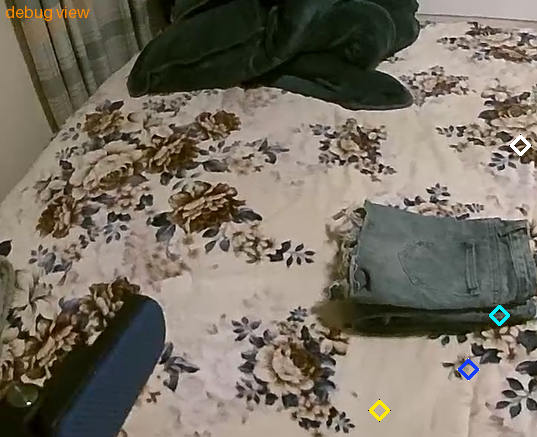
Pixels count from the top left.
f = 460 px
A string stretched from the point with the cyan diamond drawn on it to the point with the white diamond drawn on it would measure fifty-eight centimetres.
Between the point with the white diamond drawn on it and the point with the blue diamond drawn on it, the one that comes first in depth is the point with the blue diamond drawn on it.
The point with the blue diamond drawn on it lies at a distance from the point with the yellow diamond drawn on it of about sixteen centimetres.
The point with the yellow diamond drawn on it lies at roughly sixty-five centimetres from the camera.
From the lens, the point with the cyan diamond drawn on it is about sixty-five centimetres away.
